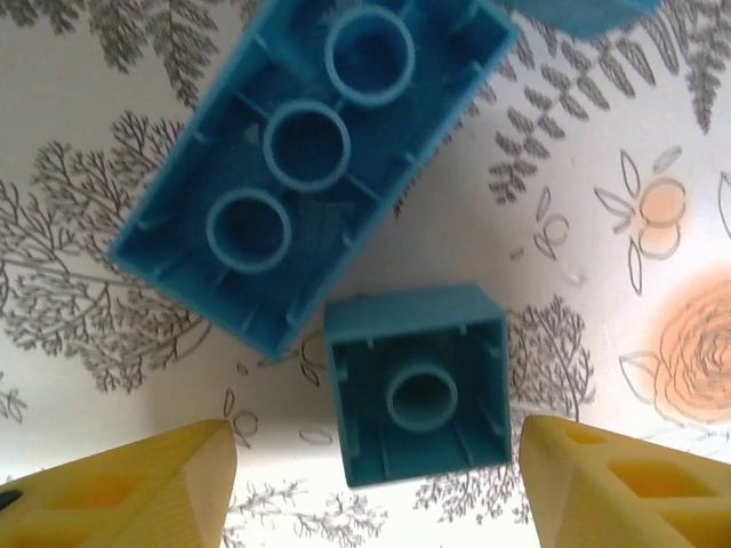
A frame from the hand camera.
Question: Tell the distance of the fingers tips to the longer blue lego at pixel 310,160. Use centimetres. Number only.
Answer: 5.8

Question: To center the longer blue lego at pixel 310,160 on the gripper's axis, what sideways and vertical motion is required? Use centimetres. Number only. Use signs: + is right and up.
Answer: (-1.3, 5.5)

